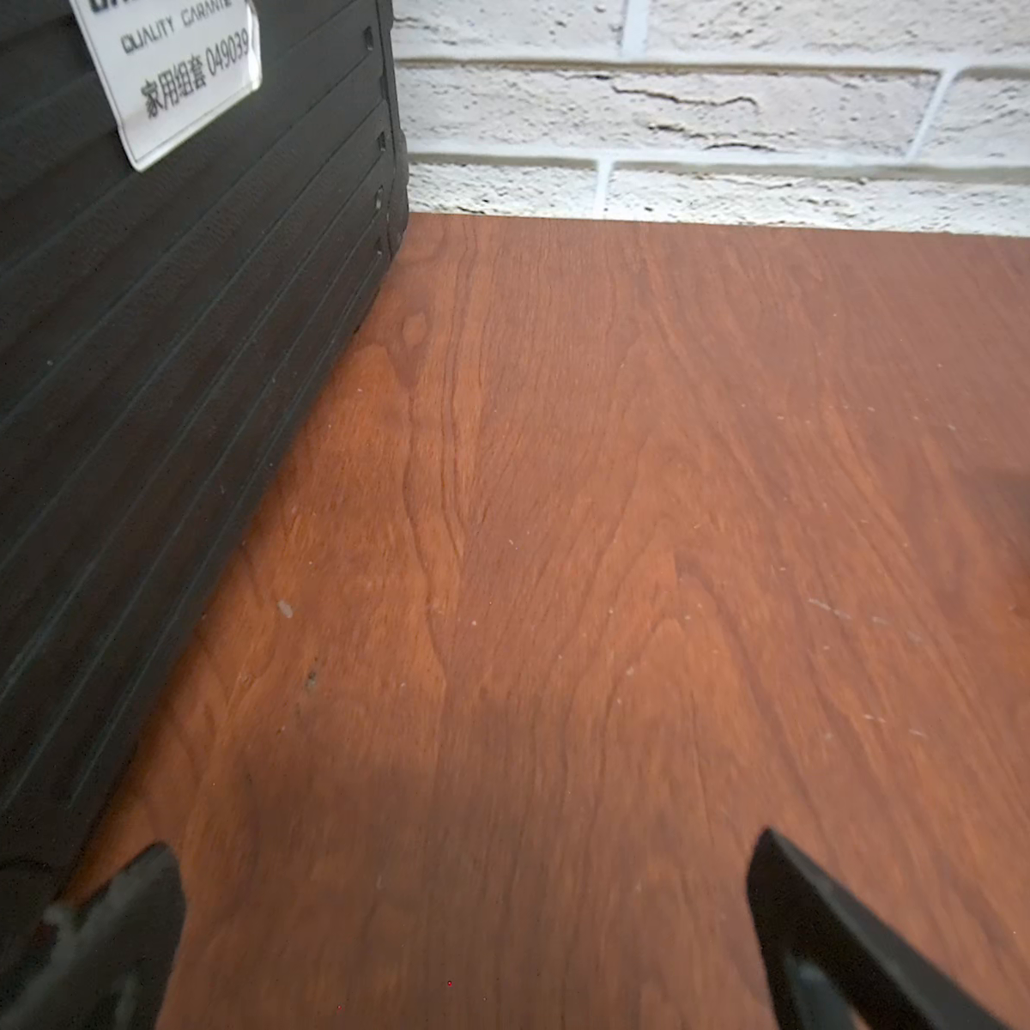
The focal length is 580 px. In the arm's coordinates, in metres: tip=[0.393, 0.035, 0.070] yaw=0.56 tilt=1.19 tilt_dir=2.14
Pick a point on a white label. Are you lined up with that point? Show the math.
White label: pixel (176, 51)
Spot straight below the gripper: (477, 922)
Error right in the picture ≈ -0.064 m
Error up in the picture ≈ 0.138 m
Picture right, in the arm's axes = (cos(yaw), sin(yaw)) = (cos(0.56), sin(0.56)) = (0.847, 0.531)
Picture up, in the arm's axes = (-sin(yaw), cos(yaw)) = (-0.531, 0.847)
Move = error right × picture right + error up × picture up = -0.064 × (0.847, 0.531) + 0.138 × (-0.531, 0.847) = (-0.127, 0.083) m
Goal = tip + move = (0.393, 0.035) + (-0.127, 0.083) = (0.266, 0.118) m
Distance to move = √((-0.127)² + 0.083²) = 0.152 m
Lined up (within 0.02 m)? 0.152 ≥ 0.02, so no
